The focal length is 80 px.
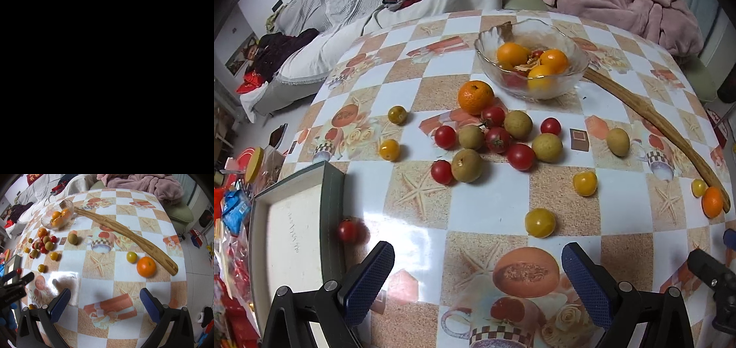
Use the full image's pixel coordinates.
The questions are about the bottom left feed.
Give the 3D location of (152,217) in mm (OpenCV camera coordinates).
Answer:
(150, -153, 196)

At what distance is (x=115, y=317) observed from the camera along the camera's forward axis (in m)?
0.134

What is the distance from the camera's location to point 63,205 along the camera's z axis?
21.9 centimetres

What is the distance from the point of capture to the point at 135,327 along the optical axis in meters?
0.122

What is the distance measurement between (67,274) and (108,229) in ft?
0.479

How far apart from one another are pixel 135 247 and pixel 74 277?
149 mm

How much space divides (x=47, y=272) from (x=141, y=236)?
0.258 m

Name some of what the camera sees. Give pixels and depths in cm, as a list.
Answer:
- wooden stick (120, 230): 18.0 cm
- single longan (72, 239): 17.5 cm
- yellow-green tomato (131, 257): 15.0 cm

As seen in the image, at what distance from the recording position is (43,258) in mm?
194

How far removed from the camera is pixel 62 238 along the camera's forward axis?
0.205 m

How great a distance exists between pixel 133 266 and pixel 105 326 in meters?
0.135

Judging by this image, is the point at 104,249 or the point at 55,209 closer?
the point at 104,249

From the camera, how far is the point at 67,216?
190 millimetres

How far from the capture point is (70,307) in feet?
0.482

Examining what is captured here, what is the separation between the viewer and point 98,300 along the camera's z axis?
0.148 m

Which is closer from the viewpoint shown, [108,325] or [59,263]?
[108,325]

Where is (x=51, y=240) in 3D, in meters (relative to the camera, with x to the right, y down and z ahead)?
(-0.152, -0.071, 0.192)

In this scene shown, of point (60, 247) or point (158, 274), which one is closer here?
point (158, 274)
